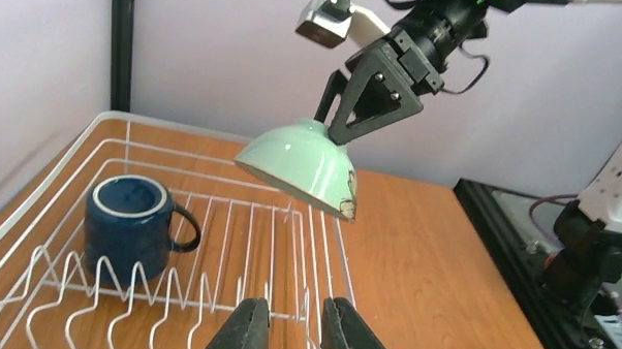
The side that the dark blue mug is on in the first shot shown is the left.
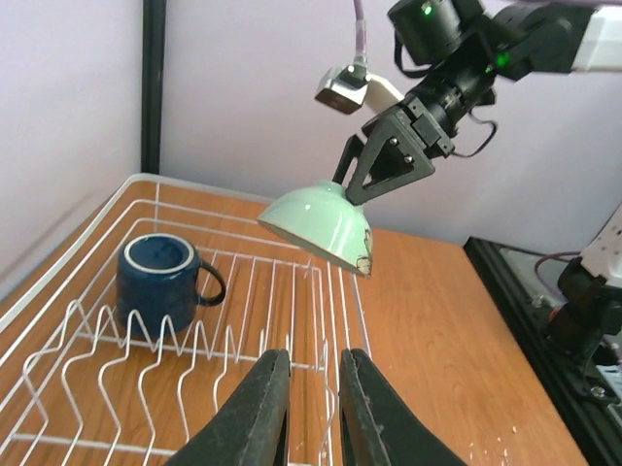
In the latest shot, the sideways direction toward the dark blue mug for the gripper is left.
